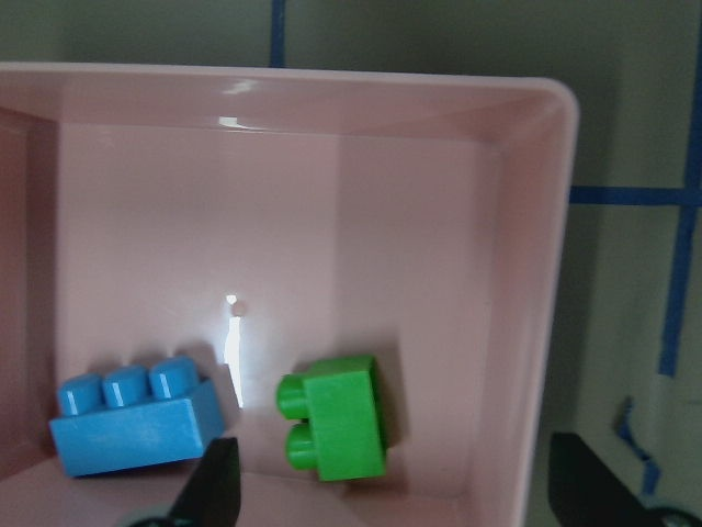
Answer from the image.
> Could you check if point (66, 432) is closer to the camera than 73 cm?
yes
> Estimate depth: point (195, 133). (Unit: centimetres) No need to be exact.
32 cm
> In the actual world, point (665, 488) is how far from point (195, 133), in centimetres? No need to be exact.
36 cm
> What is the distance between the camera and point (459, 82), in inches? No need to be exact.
8 in
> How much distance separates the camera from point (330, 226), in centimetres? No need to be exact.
31 cm
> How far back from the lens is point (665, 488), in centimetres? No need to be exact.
31 cm
